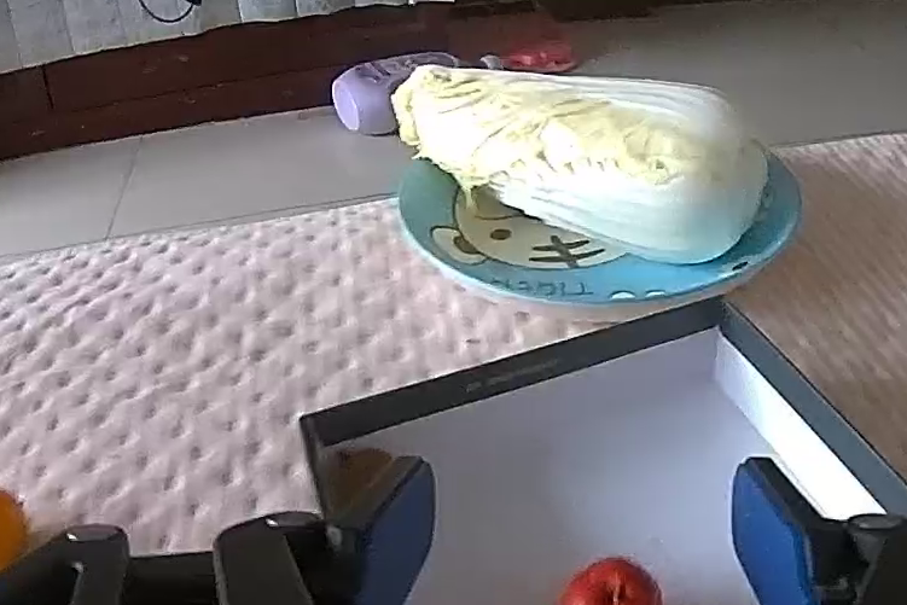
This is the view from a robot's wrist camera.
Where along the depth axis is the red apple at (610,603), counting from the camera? The camera is 0.252 meters from the red apple at (610,603).
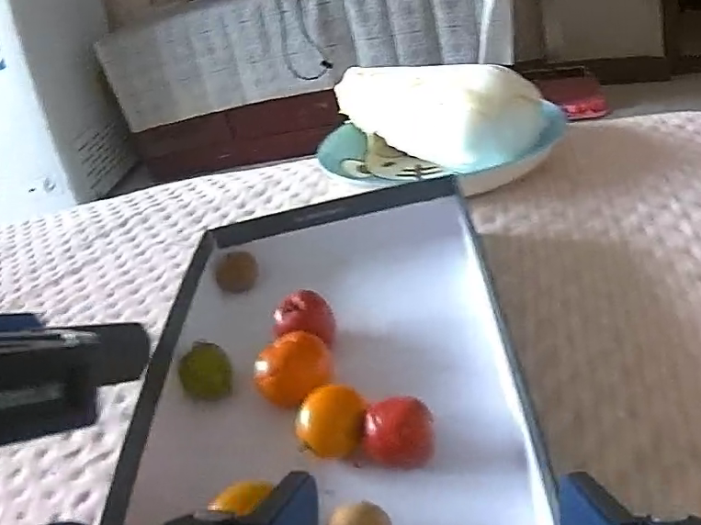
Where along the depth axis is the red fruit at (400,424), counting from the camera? The camera is 0.278 meters from the red fruit at (400,424).
